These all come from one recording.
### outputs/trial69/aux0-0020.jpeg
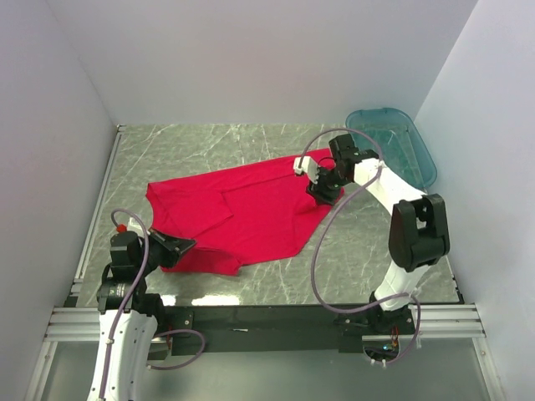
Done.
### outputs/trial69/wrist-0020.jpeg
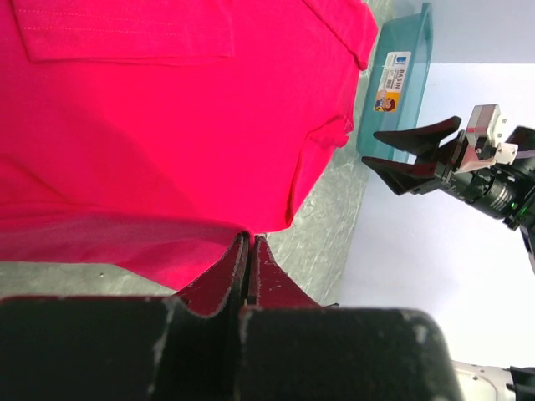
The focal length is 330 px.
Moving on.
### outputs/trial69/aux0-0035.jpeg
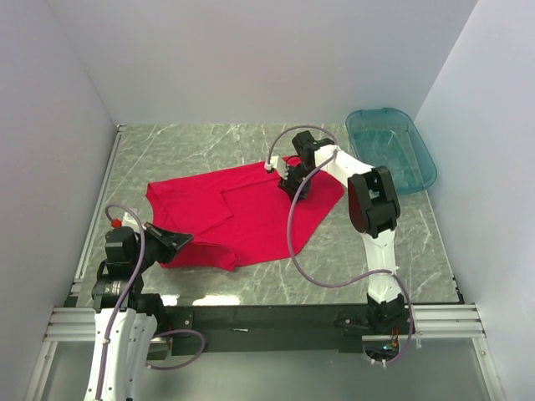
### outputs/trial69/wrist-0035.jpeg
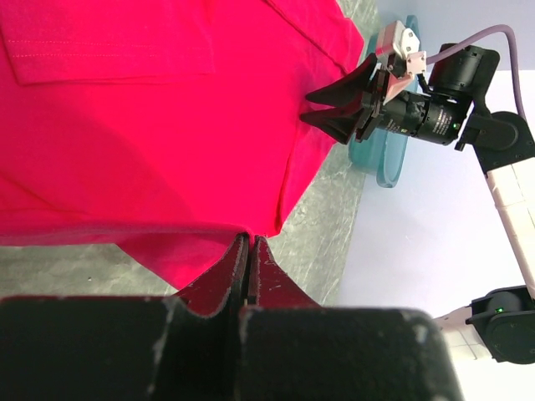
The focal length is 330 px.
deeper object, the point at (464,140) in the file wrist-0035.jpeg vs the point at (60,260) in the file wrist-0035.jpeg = the point at (464,140) in the file wrist-0035.jpeg
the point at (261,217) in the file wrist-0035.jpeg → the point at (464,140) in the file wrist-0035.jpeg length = 10.6 in
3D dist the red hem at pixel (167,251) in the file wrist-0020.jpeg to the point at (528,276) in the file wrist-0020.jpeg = 31.7 in
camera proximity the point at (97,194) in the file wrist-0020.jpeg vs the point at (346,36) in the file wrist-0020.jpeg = the point at (97,194) in the file wrist-0020.jpeg
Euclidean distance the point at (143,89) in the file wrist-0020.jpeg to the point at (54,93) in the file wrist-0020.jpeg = 2.3 in
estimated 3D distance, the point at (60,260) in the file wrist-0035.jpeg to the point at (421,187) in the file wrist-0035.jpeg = 32.6 in
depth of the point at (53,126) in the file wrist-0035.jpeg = 8.2 in
